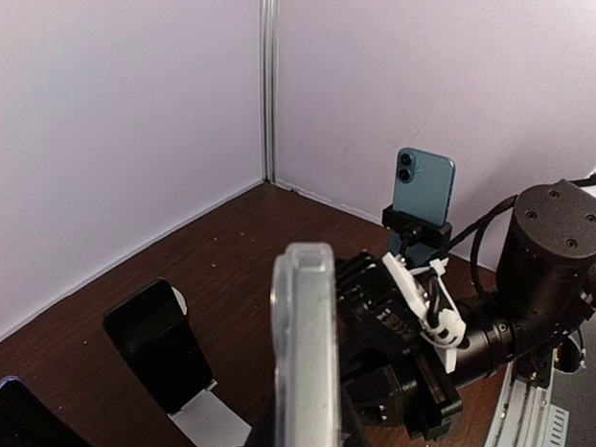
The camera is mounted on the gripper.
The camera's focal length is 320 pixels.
- point (349,46) camera depth (cm): 64.6
- camera depth of point (276,251) (cm): 63.7
- farther from viewpoint point (193,325) vs point (355,343): point (193,325)
